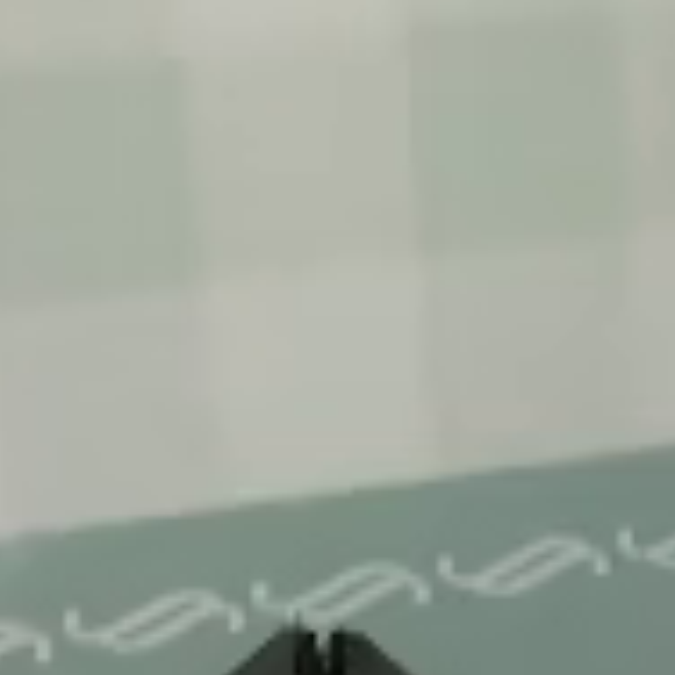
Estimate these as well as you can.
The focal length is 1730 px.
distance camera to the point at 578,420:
0.320m
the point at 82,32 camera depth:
0.300m
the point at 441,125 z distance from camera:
0.311m
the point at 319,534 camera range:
0.315m
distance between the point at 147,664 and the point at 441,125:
0.111m
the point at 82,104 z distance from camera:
0.302m
